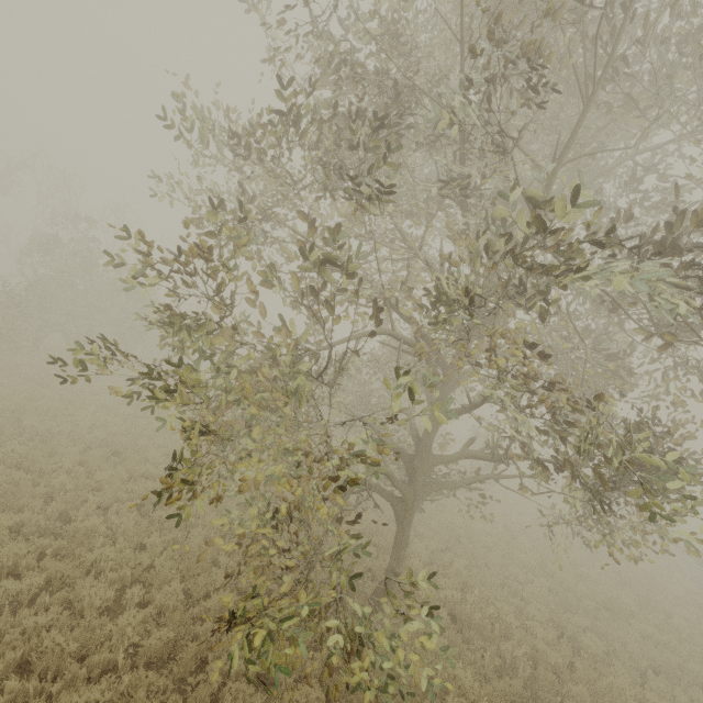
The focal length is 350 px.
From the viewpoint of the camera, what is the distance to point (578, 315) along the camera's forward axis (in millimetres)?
9508

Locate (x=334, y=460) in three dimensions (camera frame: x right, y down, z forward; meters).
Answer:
(-0.19, 1.22, 3.91)

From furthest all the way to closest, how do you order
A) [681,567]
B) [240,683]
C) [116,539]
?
[681,567] → [116,539] → [240,683]

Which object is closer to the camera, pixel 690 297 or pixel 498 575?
pixel 690 297

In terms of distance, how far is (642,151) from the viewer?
760 cm

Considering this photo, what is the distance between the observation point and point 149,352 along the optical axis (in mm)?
25266

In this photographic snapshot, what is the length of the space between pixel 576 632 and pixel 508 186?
42.0ft

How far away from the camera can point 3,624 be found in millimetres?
5805

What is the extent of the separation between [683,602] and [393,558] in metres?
15.5

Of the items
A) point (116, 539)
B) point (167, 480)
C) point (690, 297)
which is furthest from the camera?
point (116, 539)

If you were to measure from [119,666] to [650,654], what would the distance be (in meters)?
14.0

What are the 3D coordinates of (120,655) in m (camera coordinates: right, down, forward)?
(-3.82, 5.02, 5.81)

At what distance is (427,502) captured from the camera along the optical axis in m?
16.8

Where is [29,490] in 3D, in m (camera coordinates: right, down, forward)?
(-8.13, 3.50, 8.86)

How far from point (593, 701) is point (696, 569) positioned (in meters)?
17.1

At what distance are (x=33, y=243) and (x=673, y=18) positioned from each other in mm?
25915

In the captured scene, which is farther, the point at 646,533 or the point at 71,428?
the point at 71,428

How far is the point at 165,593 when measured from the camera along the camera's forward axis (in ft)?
24.2

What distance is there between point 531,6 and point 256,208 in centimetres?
596

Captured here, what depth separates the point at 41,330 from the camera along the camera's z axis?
1869 centimetres

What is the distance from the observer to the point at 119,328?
861 inches

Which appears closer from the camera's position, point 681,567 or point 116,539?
point 116,539

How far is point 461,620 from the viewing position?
968 centimetres
